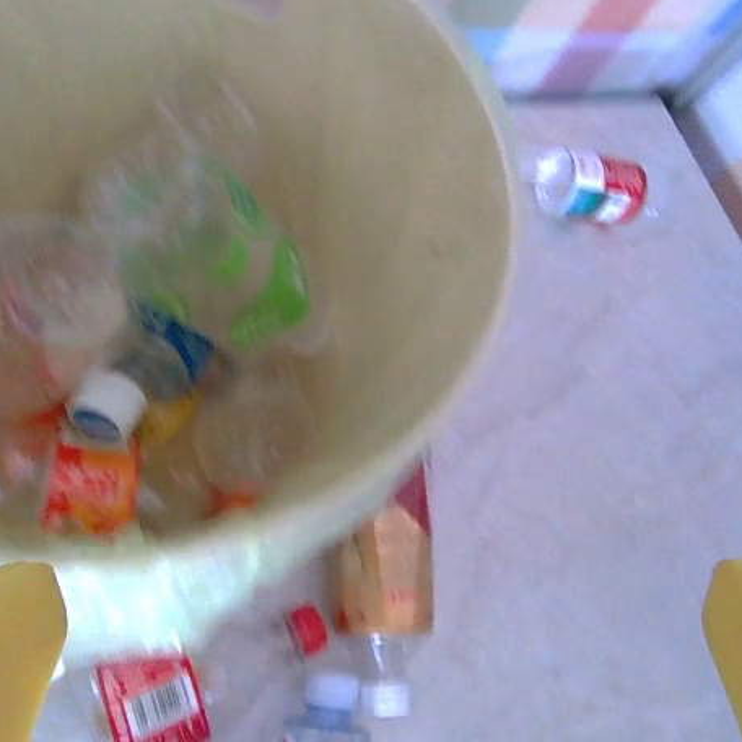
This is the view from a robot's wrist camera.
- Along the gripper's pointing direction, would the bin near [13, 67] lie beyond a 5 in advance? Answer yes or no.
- yes
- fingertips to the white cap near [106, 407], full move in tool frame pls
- left: 5.0 in, down: 3.2 in, forward: 7.4 in
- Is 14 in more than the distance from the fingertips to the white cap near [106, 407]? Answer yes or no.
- yes
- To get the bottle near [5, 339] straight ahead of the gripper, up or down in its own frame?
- down
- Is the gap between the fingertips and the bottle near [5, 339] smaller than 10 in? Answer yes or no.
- yes
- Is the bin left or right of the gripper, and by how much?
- left: 6.6 in
